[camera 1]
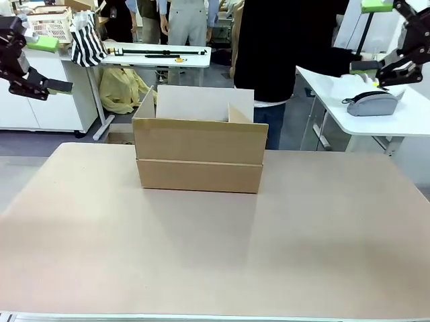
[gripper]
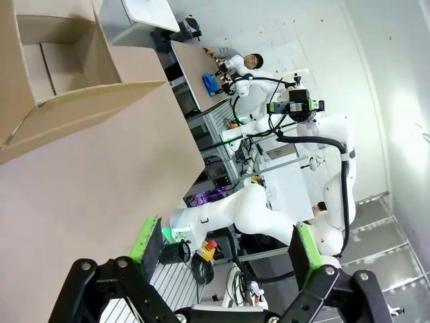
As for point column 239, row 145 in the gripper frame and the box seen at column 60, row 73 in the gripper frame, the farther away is point column 239, row 145 in the gripper frame.
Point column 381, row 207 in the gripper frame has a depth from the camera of 3.20 m.
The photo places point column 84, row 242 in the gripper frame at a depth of 0.45 m.
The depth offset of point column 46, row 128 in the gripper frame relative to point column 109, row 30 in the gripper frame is -1.78 m.
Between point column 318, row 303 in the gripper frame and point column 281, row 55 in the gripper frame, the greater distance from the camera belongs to point column 281, row 55 in the gripper frame.
